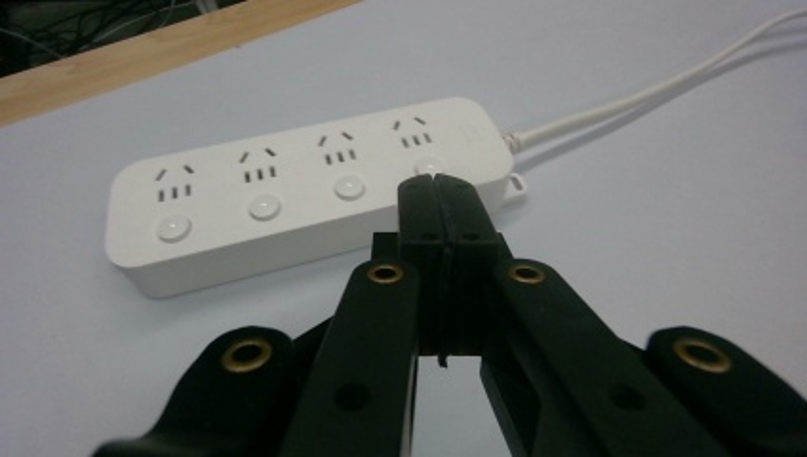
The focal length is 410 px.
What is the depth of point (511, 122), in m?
0.279
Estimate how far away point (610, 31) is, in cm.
34.3
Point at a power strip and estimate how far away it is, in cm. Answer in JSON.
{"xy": [233, 210], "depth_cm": 19.7}
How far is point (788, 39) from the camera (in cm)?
33.7
